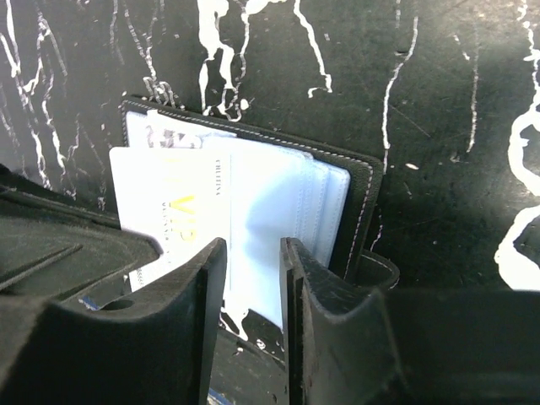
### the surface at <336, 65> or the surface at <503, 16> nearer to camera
the surface at <503, 16>

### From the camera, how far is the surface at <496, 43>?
The surface at <496, 43> sits about 99 millimeters away.

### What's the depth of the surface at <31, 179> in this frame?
It's 310 millimeters away.

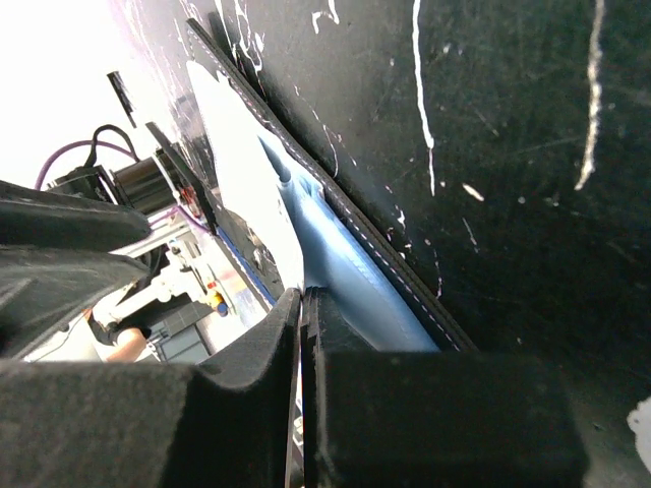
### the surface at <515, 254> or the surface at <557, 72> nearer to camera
the surface at <557, 72>

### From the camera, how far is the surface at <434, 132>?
The surface at <434, 132> sits about 70 millimeters away.

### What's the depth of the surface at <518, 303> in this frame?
It's 72 millimeters away.

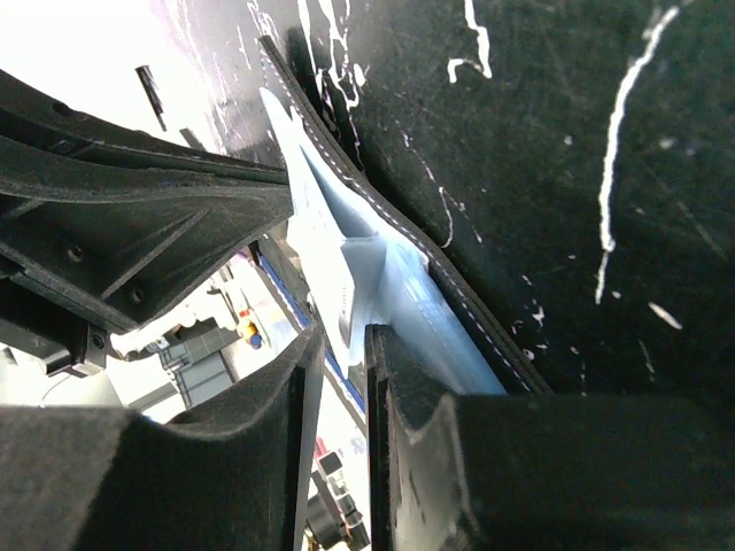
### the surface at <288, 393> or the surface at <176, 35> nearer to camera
the surface at <288, 393>

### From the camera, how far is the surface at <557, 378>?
The surface at <557, 378> sits about 88 millimeters away.

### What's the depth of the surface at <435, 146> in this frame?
It's 90 millimeters away.

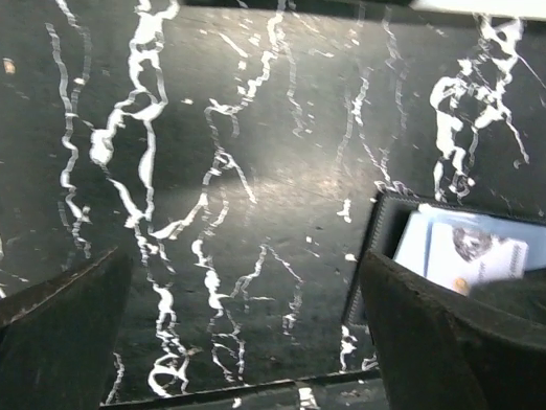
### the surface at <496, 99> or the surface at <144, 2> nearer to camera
the surface at <144, 2>

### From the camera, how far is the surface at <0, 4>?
The surface at <0, 4> sits about 204 millimeters away.

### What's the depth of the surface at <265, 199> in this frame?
It's 264 millimeters away.

